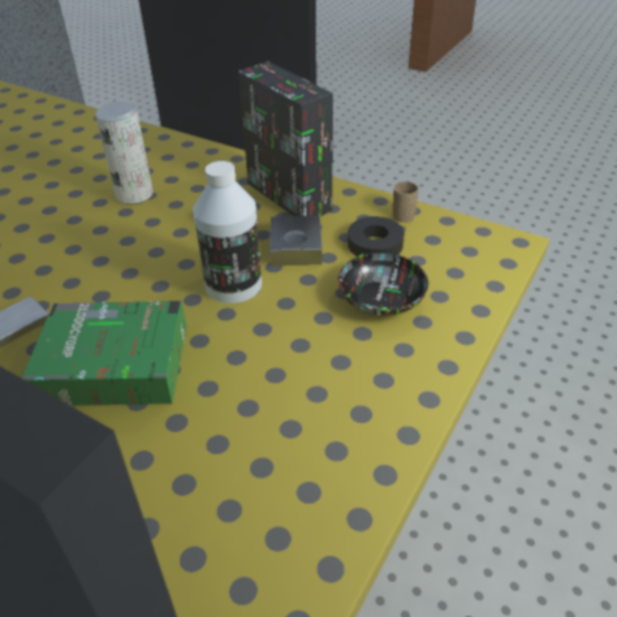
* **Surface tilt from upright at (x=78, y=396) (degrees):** 0
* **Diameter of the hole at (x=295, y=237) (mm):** 30
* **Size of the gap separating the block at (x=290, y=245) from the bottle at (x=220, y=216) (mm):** 21
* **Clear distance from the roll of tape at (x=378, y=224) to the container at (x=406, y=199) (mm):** 23
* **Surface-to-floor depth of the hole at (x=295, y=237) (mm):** 5
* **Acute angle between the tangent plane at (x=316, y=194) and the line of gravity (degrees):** 0
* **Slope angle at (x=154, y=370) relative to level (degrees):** 1
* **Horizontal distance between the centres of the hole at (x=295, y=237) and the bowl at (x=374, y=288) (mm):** 133
